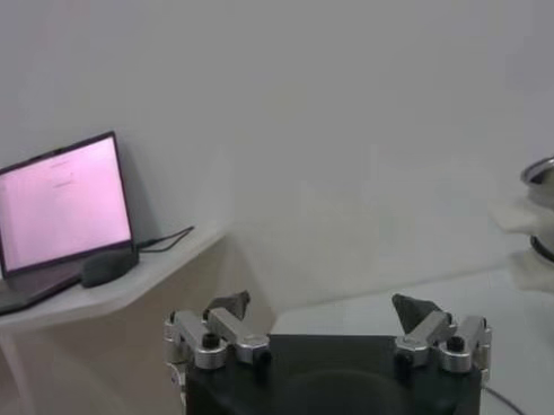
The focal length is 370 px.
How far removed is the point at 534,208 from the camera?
1.080ft

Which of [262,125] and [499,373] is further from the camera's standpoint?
[262,125]

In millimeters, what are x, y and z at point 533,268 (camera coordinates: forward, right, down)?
(348, 257, 62)

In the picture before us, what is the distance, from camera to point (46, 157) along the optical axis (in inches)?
33.15

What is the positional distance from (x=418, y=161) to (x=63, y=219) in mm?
736

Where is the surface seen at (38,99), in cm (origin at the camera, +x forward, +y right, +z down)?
(84.8, -51.5, -23.4)

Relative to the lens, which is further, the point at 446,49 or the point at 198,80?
the point at 198,80

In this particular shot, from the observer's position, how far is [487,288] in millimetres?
598

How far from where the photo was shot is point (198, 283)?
2.720ft

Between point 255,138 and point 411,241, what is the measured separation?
36.0 cm

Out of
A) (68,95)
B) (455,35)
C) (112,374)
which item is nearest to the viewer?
(455,35)

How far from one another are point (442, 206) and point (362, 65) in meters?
0.294

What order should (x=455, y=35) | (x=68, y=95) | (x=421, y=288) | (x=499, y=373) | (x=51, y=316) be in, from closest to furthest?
(x=499, y=373)
(x=51, y=316)
(x=455, y=35)
(x=421, y=288)
(x=68, y=95)

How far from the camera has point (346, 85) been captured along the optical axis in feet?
2.182

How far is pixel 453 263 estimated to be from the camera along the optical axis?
67.4cm

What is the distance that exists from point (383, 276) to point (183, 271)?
0.427 m

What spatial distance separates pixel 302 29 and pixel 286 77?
8.7 cm

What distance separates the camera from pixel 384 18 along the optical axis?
0.626 meters

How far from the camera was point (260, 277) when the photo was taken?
0.788 m

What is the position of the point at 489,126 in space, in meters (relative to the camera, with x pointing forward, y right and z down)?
(0.613, 0.368, -0.140)

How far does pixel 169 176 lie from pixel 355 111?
40.5 cm

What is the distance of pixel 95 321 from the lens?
92.5 centimetres

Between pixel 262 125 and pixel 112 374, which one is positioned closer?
pixel 262 125
